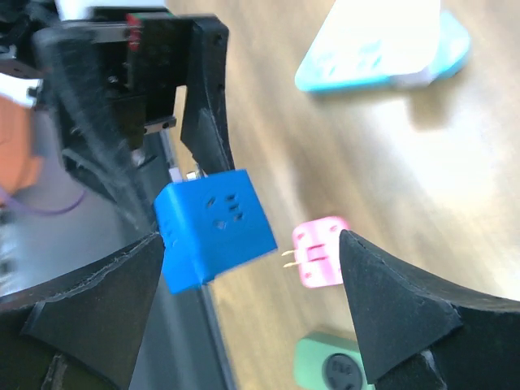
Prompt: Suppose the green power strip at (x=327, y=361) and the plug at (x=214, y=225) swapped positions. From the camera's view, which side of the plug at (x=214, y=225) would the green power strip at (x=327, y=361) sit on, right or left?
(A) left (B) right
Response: (A)

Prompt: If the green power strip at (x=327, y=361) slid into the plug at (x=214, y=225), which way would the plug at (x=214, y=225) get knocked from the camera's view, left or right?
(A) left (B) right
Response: (A)

